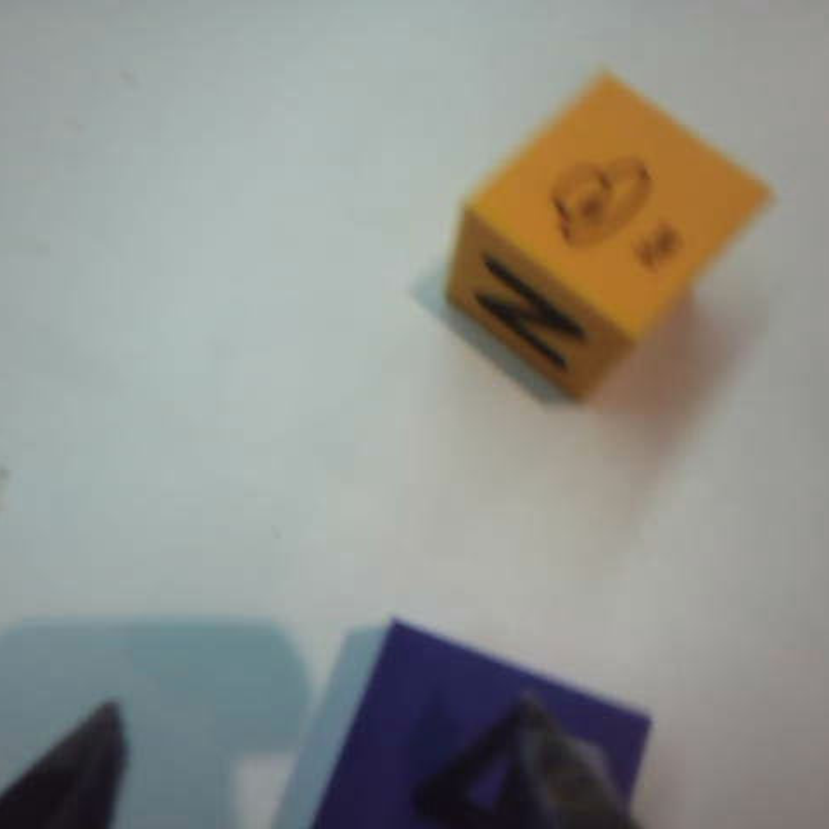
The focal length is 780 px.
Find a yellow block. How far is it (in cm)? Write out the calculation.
Location: (594, 228)
Edges: (497, 334), (683, 127)
Size in pixels = √((683 − 497)² + (334 − 127)²) = 278 px
Actual size ≈ 6.5 cm
Distance from the camera = focal length × actual size ÷ size in pixels = 780 × 6.5 ÷ 278 = 18.2 cm
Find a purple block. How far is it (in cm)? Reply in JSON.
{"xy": [437, 691], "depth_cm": 14.2}
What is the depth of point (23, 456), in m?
0.204
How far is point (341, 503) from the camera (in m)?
0.202
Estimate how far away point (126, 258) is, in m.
0.221
